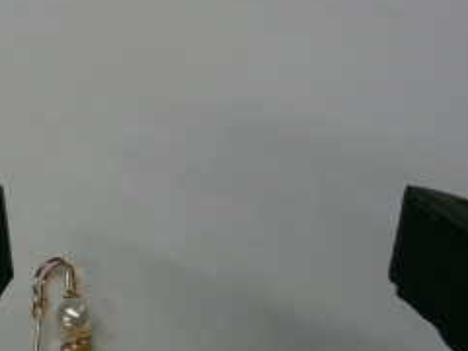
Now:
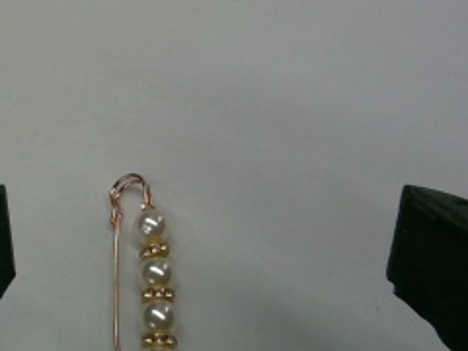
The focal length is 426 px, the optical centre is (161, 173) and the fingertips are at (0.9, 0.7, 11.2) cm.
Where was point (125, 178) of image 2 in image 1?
[47, 264]
